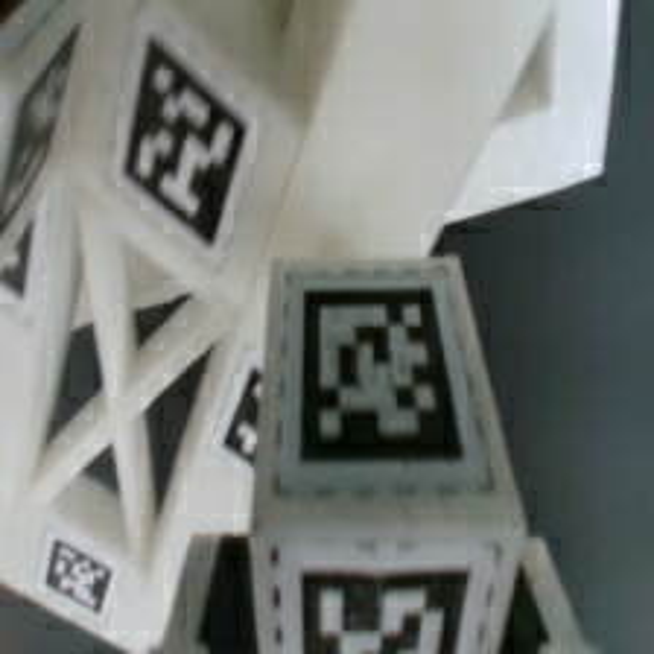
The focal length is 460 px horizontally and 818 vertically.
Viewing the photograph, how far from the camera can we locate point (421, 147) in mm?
93

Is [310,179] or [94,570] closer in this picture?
[310,179]

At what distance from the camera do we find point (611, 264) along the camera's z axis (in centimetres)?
21.9

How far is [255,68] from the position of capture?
9.4cm

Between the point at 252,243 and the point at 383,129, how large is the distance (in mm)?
33

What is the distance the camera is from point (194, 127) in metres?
0.095

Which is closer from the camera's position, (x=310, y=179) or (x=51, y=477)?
(x=310, y=179)

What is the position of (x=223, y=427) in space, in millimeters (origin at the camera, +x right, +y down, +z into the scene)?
(-30, 16, 126)

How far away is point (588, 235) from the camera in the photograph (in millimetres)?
214

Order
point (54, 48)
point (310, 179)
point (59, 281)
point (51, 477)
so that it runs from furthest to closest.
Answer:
1. point (51, 477)
2. point (59, 281)
3. point (310, 179)
4. point (54, 48)

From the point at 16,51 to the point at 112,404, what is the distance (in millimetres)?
82

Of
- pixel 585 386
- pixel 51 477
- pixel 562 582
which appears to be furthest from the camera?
pixel 562 582

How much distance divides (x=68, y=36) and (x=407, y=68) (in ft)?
0.196

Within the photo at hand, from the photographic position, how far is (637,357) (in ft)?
0.785

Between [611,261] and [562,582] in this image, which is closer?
[611,261]

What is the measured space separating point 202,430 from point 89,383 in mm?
149

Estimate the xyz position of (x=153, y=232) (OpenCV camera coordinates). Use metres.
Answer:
(-0.040, -0.011, 0.104)

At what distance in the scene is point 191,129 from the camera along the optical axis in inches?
3.74

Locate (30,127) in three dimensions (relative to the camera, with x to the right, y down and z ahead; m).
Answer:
(-0.049, -0.018, 0.075)

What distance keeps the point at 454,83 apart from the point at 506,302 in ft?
0.504

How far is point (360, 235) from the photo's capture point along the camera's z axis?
101 millimetres

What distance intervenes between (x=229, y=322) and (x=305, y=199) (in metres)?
0.035

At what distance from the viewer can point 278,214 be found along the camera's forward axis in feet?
0.330
